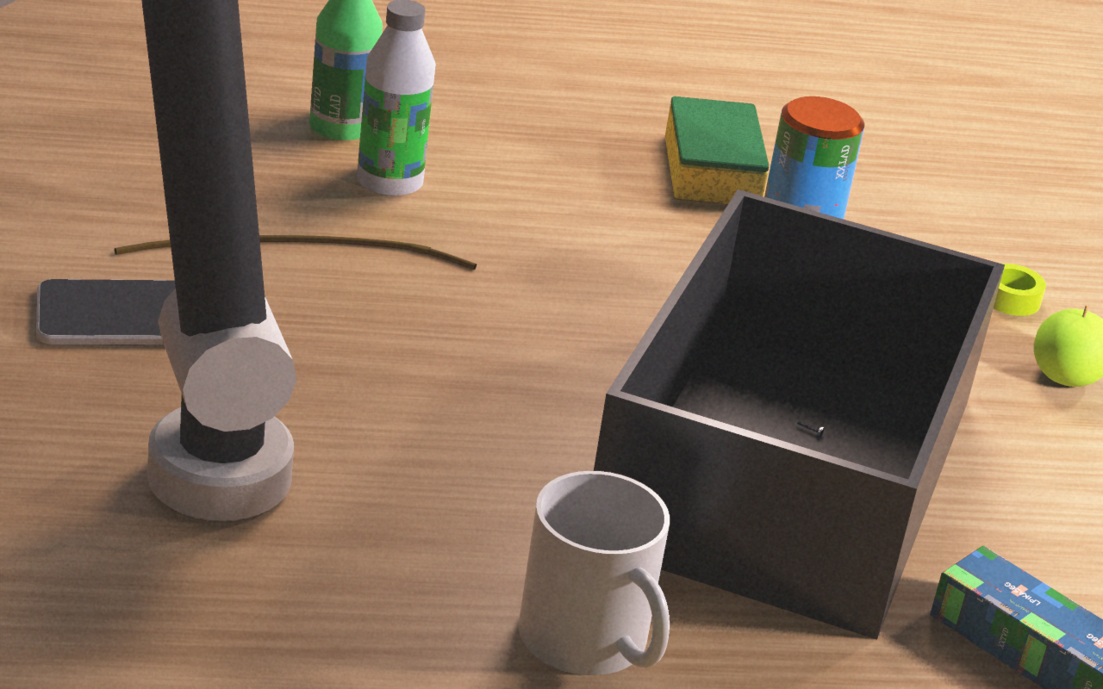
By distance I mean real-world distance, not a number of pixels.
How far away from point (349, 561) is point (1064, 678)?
0.451m

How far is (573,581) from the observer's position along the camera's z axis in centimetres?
131.8

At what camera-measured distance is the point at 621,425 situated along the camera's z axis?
4.605 ft

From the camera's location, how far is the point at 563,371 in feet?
5.338

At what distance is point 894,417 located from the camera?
1.625 metres

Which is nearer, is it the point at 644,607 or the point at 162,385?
the point at 644,607

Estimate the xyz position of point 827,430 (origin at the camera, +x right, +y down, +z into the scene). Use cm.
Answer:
(19.7, 6.1, 160.0)

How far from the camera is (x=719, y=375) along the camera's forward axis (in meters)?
1.643

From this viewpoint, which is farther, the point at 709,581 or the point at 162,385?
the point at 162,385

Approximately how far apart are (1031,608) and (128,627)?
55.8cm

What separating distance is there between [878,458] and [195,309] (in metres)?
0.506

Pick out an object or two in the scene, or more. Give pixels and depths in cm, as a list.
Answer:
- bottle (396,104): 176.6 cm

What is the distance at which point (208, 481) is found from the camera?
1414 mm

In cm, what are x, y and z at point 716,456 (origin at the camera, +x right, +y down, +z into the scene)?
(10.2, 7.0, 139.0)

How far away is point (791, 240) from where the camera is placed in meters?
1.636

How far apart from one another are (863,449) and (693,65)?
1.982 ft

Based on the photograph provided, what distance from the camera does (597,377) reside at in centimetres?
162.6

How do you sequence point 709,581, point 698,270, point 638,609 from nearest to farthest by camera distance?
point 638,609 < point 709,581 < point 698,270
